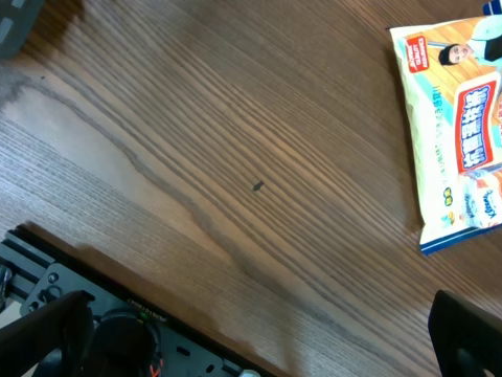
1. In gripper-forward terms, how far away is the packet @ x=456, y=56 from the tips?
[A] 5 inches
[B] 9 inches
B
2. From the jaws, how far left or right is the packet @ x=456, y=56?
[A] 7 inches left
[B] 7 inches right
B
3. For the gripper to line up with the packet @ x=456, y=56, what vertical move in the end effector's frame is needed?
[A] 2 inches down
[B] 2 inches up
B
